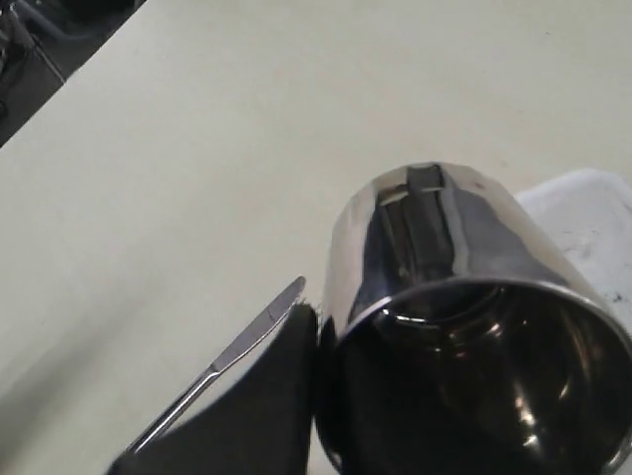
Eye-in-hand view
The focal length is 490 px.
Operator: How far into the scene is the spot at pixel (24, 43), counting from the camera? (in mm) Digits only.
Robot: 1994
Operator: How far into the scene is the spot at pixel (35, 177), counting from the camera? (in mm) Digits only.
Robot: 583
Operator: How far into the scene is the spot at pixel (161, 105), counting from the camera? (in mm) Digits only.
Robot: 542
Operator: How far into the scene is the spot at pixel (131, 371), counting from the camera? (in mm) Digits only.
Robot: 426
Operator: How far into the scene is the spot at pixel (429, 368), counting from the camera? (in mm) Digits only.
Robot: 146
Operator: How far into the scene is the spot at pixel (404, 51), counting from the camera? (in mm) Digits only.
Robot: 437
